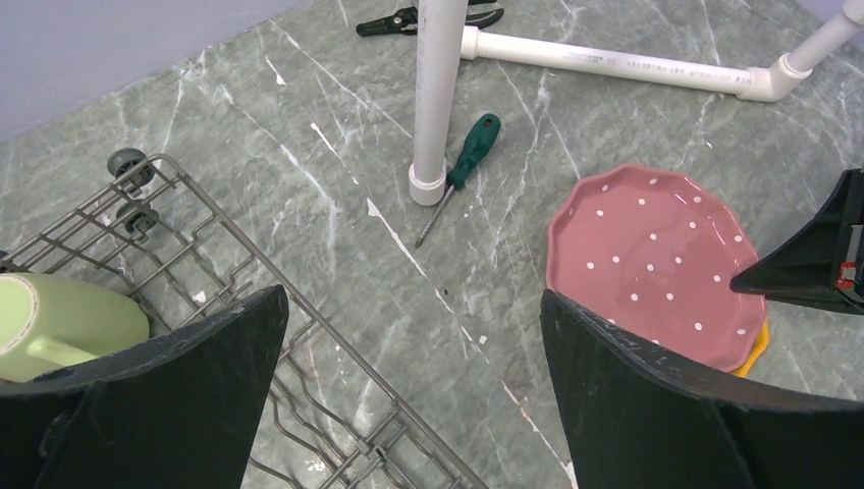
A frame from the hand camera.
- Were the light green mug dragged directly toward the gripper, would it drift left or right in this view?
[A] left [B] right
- B
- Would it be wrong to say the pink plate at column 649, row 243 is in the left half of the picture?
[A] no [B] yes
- B
